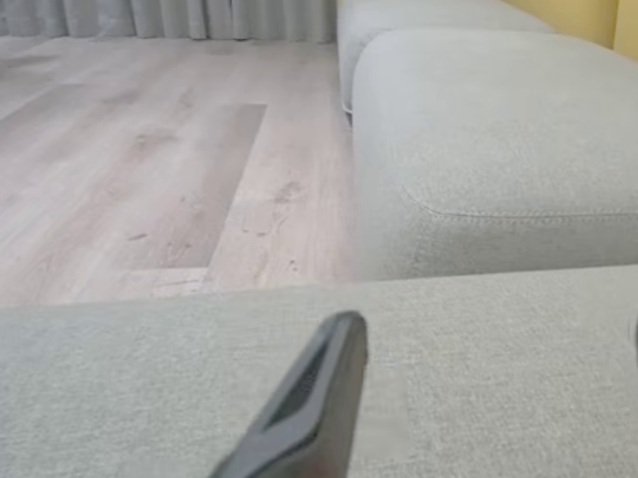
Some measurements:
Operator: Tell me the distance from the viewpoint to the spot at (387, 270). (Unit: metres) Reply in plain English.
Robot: Around 0.646 meters.
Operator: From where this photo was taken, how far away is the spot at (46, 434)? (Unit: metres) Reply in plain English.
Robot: 0.284 meters.
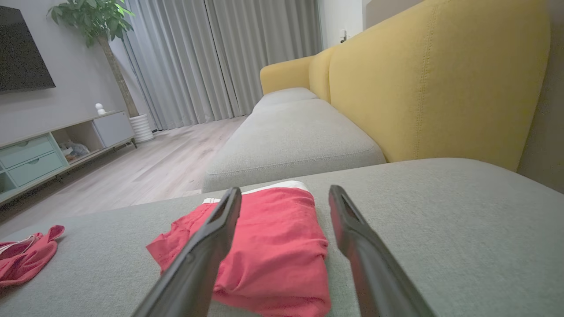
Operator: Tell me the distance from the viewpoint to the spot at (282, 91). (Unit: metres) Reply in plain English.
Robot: Around 2.309 meters.
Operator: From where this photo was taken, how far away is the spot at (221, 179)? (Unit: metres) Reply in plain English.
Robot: 0.637 meters.
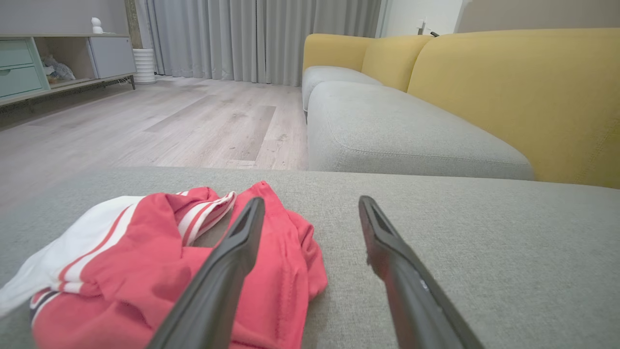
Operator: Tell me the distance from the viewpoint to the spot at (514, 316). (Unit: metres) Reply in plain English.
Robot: Around 0.158 meters.
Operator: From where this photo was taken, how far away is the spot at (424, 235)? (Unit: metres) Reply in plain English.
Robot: 0.226 meters.
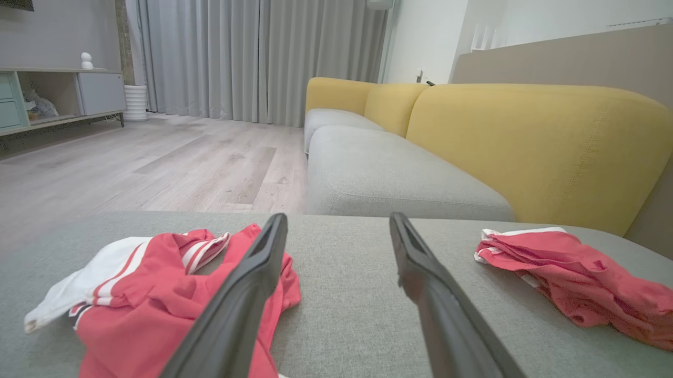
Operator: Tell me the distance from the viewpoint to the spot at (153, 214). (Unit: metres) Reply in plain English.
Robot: Around 0.369 meters.
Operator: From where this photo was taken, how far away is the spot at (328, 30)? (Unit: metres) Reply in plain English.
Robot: 3.115 meters.
